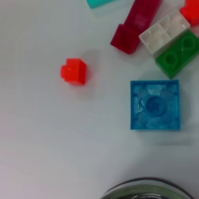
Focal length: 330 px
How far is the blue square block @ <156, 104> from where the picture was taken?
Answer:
It's about 0.209 meters away.
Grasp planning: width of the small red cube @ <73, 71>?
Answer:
Probably around 0.019 meters.
